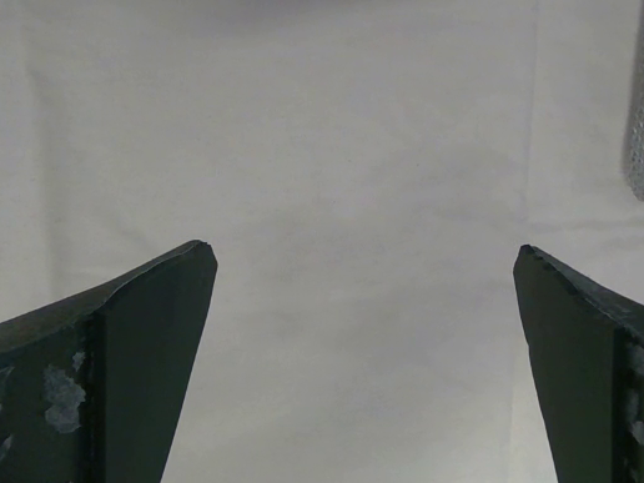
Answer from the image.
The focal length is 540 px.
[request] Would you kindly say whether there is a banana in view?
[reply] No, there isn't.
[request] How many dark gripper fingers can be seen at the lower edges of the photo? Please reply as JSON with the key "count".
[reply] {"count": 2}
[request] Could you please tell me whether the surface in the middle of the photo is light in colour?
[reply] Yes, it is.
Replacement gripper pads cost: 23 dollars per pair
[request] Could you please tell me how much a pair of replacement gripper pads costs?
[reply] A pair of replacement gripper pads costs 23 dollars.
[request] Does the beige cloth at (293, 75) lie on the left-hand or right-hand side of the gripper?
[reply] Left.
[request] What's the forward offset of the beige cloth at (293, 75) from the fingertips along the tool axis?
[reply] Approx. 15.0 cm.
